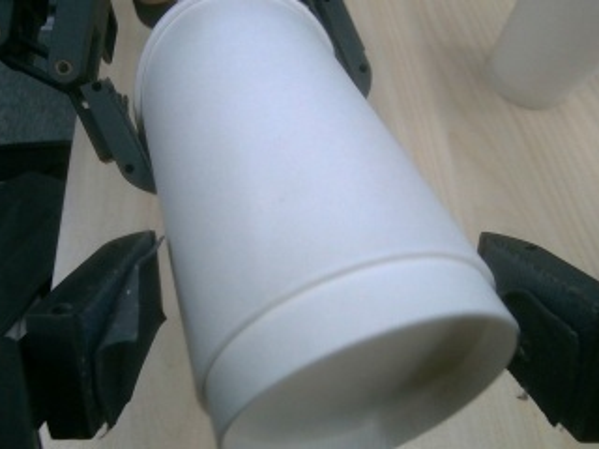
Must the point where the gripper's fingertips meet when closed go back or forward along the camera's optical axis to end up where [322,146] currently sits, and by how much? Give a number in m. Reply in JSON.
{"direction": "back", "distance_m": 0.023}

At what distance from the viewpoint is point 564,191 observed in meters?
0.265

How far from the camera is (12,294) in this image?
0.257 m

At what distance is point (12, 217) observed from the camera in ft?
0.931

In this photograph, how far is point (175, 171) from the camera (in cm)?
10.1

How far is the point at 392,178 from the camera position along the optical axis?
0.292 ft

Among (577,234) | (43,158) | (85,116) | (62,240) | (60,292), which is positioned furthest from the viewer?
(43,158)

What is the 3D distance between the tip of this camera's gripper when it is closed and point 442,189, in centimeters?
16.8

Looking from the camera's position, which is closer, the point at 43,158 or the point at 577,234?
the point at 577,234

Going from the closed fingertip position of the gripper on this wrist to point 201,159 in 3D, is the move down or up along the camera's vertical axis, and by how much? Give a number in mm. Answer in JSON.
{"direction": "up", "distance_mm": 22}

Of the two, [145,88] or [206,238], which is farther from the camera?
[145,88]

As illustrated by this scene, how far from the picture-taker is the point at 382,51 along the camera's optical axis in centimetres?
29.9

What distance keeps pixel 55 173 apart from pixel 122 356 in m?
0.381

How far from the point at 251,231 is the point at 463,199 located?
20.5cm

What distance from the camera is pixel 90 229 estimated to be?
216mm

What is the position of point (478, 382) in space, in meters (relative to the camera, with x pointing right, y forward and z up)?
(0.033, 0.076, -0.029)

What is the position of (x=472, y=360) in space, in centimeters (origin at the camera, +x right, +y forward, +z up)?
(3.0, 7.4, -2.4)

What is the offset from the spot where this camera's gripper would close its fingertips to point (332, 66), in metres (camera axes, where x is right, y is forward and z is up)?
(0.007, 0.002, 0.051)

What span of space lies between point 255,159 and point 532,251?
0.060 m

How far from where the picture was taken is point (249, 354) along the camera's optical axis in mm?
70

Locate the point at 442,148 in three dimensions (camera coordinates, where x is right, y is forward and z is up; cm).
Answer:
(9.2, 26.8, 4.9)

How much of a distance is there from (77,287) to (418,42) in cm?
30.8

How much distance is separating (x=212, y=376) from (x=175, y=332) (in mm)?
137

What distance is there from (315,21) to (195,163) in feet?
0.242

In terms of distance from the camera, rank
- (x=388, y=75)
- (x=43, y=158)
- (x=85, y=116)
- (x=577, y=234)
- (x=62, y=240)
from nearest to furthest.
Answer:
(x=85, y=116) → (x=62, y=240) → (x=577, y=234) → (x=388, y=75) → (x=43, y=158)

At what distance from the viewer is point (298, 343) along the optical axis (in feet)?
0.221

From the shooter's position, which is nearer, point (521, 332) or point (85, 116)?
point (521, 332)
